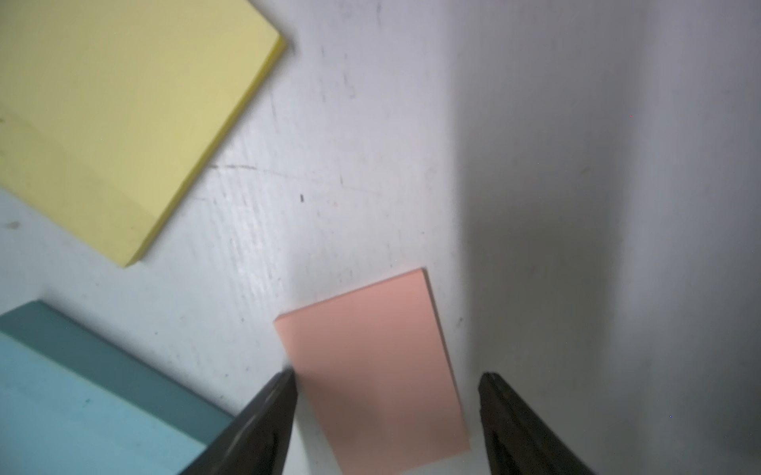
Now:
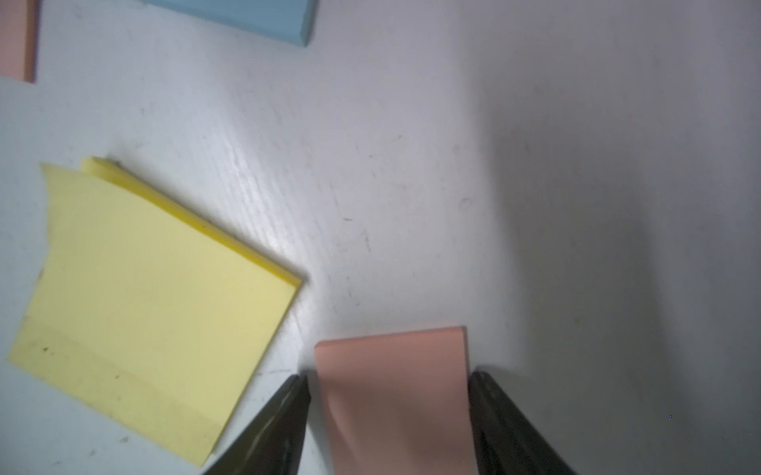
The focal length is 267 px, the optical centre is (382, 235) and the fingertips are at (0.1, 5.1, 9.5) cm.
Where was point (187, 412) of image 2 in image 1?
[110, 192]
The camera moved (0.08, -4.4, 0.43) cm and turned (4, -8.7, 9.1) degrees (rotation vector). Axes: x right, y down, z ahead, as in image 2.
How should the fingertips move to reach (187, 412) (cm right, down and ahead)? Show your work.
In image 1: (110, 192)
Lens distortion: small, but non-square pixels can throw off triangulation
Depth by eye: about 8.1 cm
Right of the camera: about -6.0 cm
Down from the camera: about 5.0 cm
From the fingertips = (right, down, depth) - fingertips = (-6.0, 5.0, 8.1) - (0.1, 5.1, 9.5) = (-6.1, -0.1, -1.4) cm
Between the fingers? no
